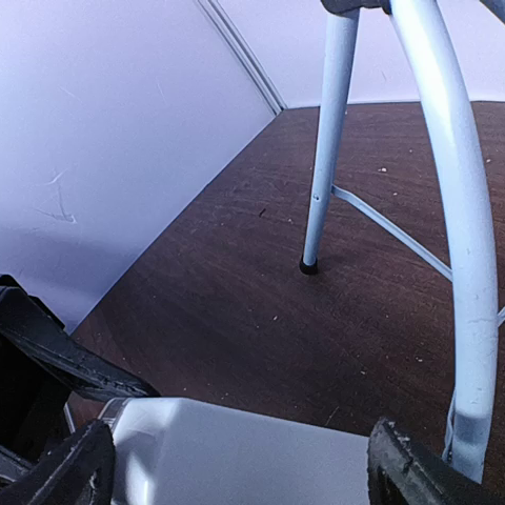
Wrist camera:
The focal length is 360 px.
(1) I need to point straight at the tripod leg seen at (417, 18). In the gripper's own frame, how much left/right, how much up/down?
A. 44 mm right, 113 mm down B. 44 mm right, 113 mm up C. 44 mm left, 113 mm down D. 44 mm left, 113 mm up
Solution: B
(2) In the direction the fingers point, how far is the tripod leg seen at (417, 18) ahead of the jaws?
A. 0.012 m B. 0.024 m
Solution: B
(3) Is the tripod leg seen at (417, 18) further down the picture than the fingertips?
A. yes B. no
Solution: B
